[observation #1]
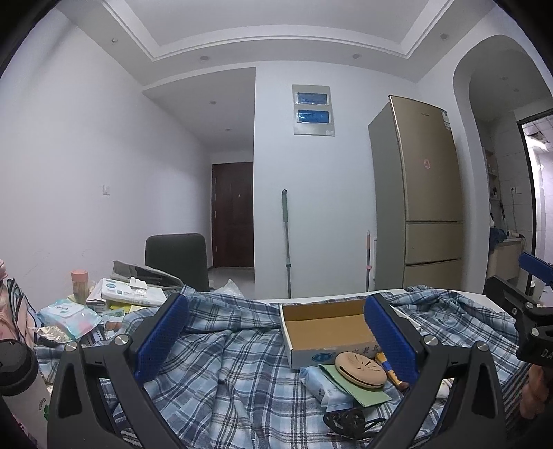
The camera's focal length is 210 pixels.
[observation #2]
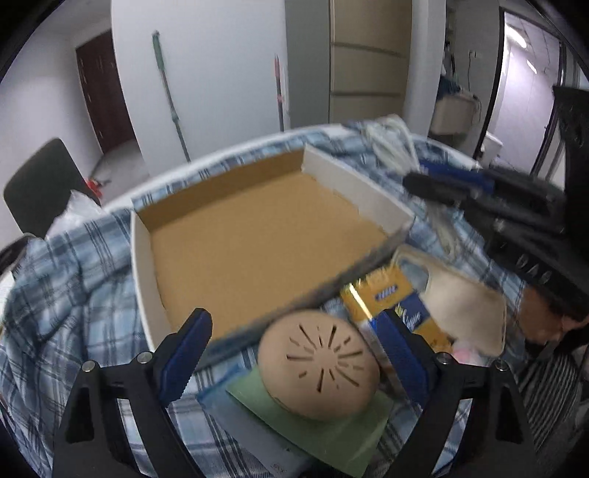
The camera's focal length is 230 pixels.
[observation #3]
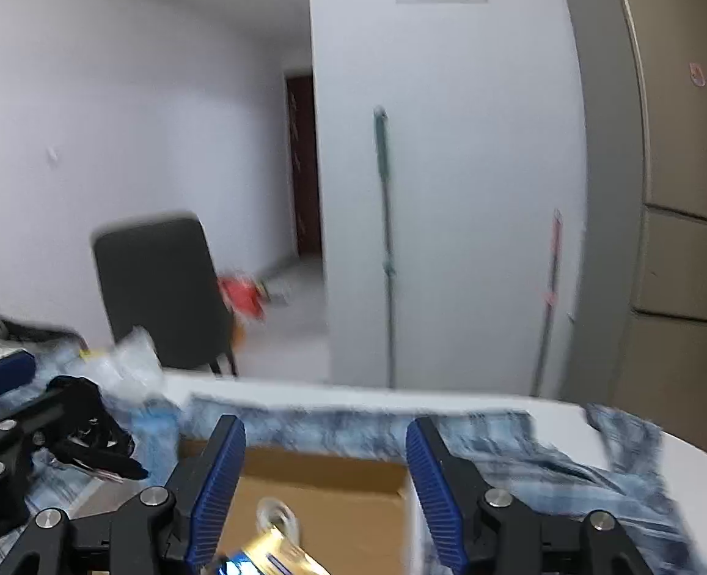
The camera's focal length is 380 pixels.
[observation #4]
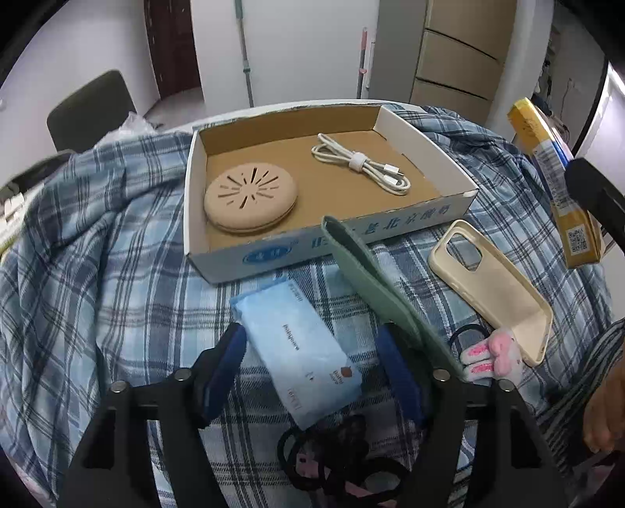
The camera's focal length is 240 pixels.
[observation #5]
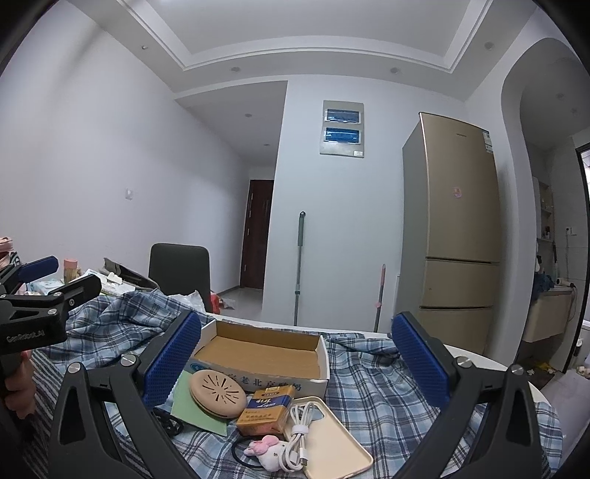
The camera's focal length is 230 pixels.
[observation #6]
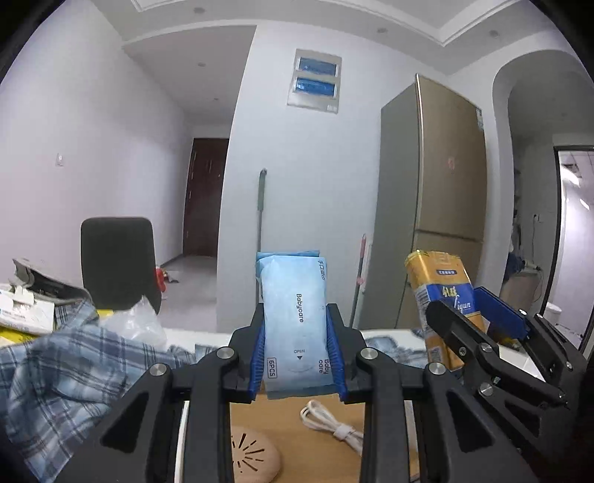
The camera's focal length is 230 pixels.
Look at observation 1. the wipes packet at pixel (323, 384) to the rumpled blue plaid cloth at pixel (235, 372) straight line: 0.14 metres.
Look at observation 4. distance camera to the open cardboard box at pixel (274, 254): 0.15 metres.
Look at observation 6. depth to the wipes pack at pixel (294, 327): 0.10 metres.
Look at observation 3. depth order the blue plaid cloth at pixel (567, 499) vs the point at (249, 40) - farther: The point at (249, 40).
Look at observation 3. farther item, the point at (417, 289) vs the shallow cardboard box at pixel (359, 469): The point at (417, 289).
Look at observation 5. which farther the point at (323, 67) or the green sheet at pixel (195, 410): The point at (323, 67).
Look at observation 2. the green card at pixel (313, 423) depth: 0.10 metres.
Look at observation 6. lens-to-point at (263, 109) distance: 1.19 metres.
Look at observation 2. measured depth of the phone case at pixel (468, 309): 0.16 metres.
